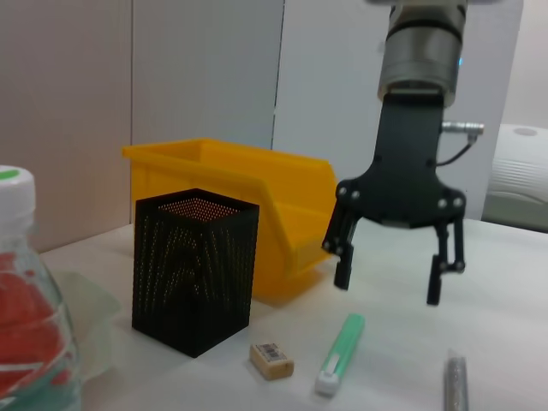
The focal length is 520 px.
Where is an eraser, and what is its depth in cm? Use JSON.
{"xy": [272, 360], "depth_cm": 38.5}
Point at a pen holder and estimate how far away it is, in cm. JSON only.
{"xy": [194, 269], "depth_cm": 38.3}
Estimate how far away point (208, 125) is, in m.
0.815
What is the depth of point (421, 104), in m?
0.361
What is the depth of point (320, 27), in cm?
94.2
